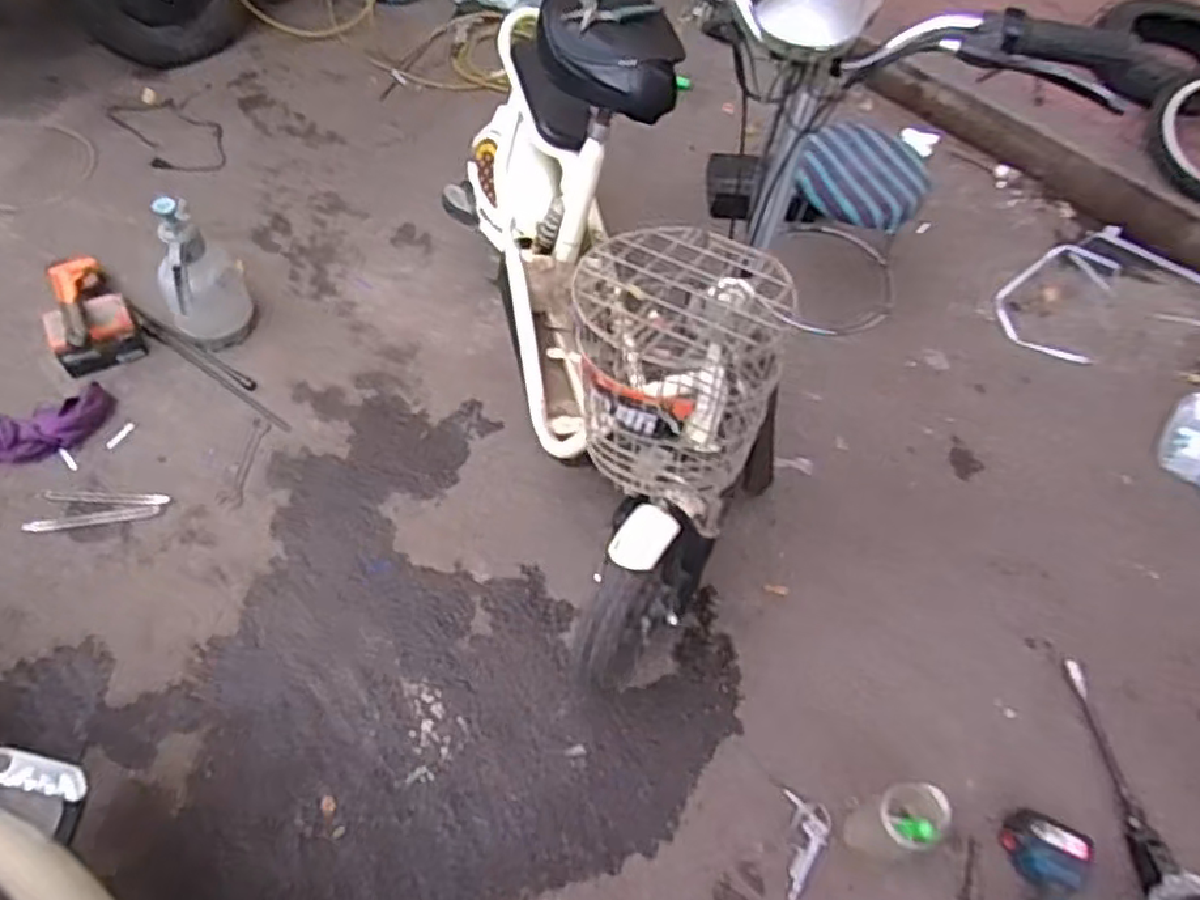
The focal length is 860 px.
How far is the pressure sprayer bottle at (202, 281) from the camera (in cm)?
169.4
